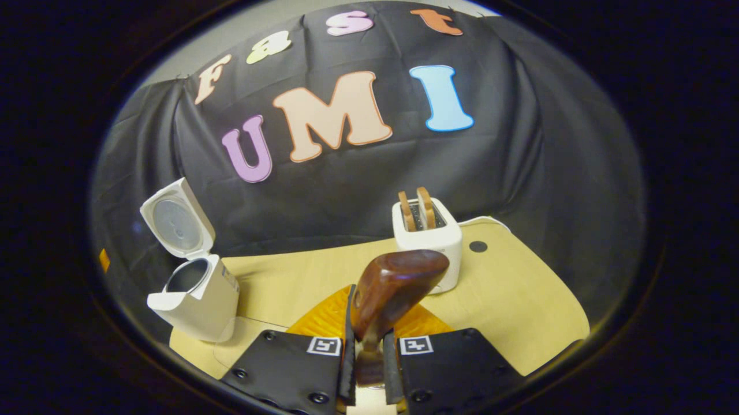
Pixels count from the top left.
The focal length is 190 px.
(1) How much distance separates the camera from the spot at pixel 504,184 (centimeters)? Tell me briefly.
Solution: Somewhere near 57.4 cm.
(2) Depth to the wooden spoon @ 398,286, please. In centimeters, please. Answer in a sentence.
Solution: That's 6.4 cm.
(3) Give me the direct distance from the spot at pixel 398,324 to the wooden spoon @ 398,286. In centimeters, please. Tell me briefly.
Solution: Just about 4.8 cm.
